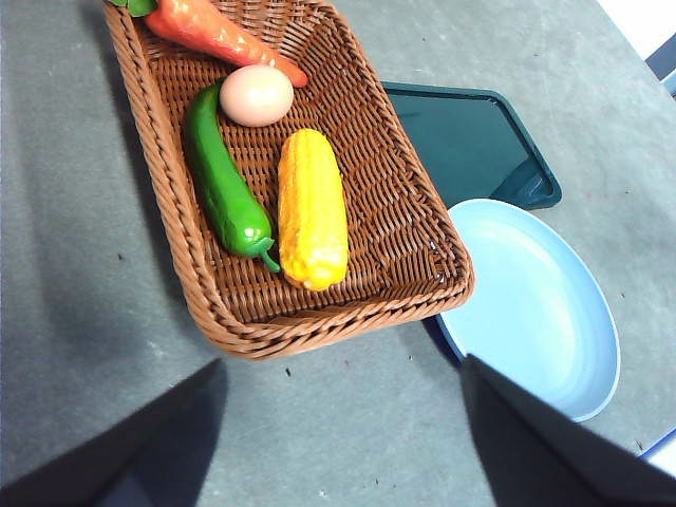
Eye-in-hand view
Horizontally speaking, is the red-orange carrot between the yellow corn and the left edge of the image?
yes
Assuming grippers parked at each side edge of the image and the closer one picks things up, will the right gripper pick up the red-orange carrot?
no
